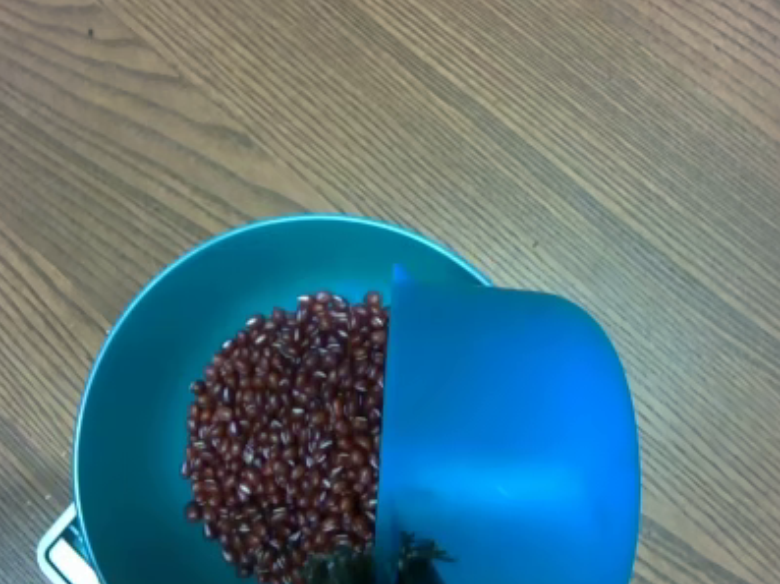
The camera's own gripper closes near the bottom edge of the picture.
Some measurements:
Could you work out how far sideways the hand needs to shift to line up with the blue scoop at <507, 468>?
About 0.017 m to the right.
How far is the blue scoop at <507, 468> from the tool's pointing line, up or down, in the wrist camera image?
I'd say 0.016 m up.
